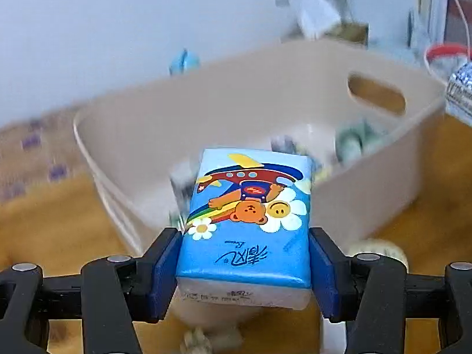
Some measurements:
what is distance between the beige bin seen at x=133, y=135 and the blue patterned box seen at x=243, y=250
Report lengths in millimeters.
287
which is deeper the blue patterned box seen at x=243, y=250 or the beige bin seen at x=133, y=135
beige bin
Before I do anything, I need to know how wide the blue patterned box seen at x=243, y=250 is. Report lengths in millimeters.
40
